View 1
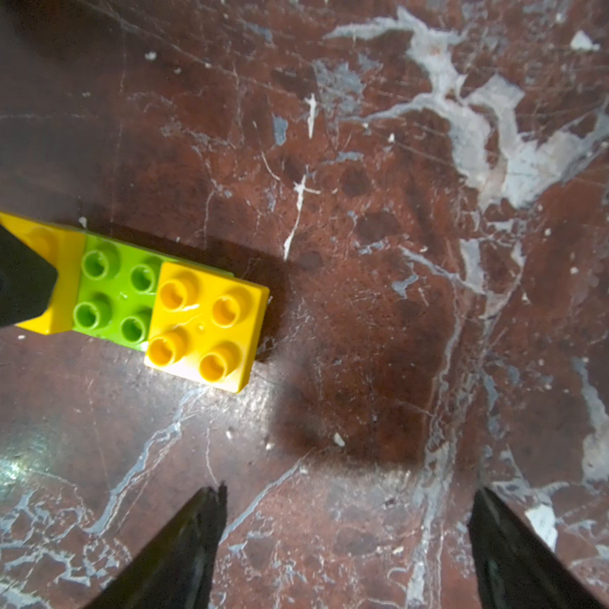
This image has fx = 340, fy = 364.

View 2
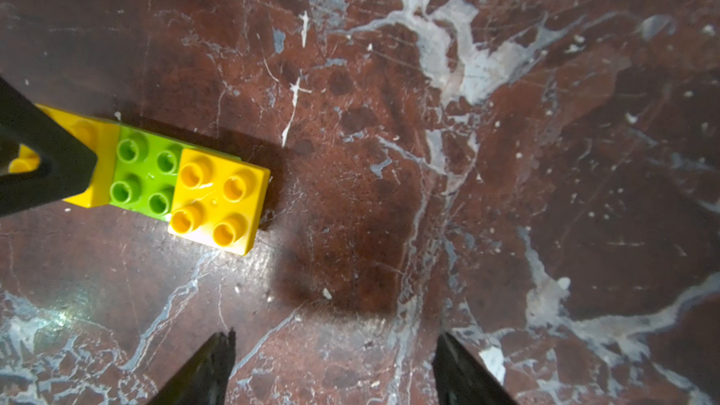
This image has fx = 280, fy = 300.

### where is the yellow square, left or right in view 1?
left

